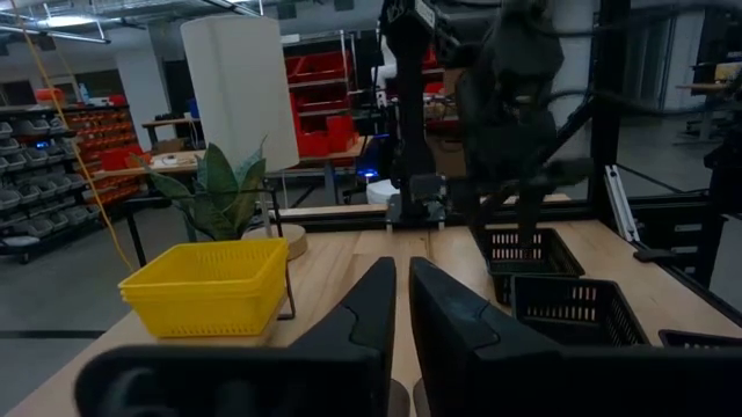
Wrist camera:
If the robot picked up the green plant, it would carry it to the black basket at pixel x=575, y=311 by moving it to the right in the frame.
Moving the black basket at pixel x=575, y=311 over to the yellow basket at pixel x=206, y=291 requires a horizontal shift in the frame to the left.
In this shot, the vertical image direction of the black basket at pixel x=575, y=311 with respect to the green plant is down.
